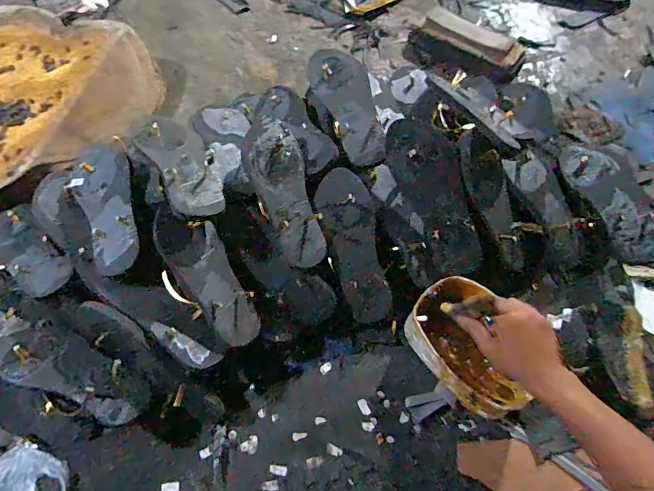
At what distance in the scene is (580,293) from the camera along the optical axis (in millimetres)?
706

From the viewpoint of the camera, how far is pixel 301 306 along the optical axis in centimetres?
66.8

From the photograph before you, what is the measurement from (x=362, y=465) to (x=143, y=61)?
0.83 m

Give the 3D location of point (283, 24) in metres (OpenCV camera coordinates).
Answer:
(-0.100, -0.507, 0.986)

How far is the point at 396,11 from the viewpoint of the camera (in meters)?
1.05

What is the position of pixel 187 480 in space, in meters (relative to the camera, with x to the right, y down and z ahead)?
(-0.194, 0.327, 0.599)

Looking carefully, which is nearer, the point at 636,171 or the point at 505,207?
the point at 505,207

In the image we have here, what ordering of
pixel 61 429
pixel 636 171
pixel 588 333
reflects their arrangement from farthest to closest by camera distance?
pixel 636 171 → pixel 588 333 → pixel 61 429

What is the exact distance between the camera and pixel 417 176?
0.66 m

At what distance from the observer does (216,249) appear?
0.62 meters

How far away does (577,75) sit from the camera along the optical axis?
966mm

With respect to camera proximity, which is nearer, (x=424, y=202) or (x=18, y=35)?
(x=424, y=202)

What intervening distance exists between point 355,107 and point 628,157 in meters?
0.63

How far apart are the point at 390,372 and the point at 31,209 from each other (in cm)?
62.1

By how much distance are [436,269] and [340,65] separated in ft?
1.22

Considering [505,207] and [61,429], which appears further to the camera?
[505,207]

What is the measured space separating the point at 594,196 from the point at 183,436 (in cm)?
77.1

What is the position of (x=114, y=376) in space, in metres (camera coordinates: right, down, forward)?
(-0.299, 0.185, 0.605)

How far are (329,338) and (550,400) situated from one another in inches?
12.09

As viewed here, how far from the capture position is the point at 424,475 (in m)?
0.60

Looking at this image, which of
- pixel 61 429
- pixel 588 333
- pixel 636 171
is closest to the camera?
pixel 61 429

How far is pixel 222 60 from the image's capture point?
95.4cm

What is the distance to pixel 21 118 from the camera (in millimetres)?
822
